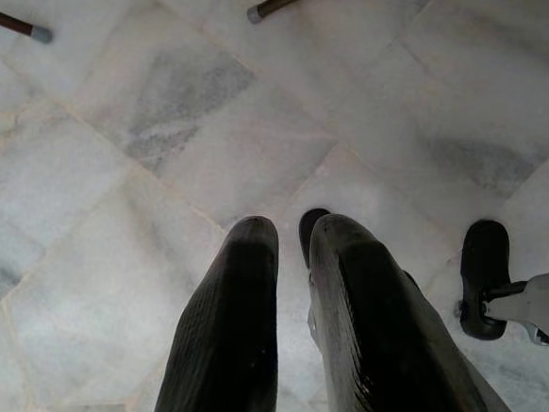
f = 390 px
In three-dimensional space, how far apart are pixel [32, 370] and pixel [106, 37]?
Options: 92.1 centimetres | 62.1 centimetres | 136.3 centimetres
62.1 centimetres

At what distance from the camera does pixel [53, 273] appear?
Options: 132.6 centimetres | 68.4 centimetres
68.4 centimetres

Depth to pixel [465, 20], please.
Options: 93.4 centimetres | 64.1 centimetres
64.1 centimetres

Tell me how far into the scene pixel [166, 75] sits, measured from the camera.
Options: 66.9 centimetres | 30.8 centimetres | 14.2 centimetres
66.9 centimetres

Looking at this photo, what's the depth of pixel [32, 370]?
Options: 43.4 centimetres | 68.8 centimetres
68.8 centimetres

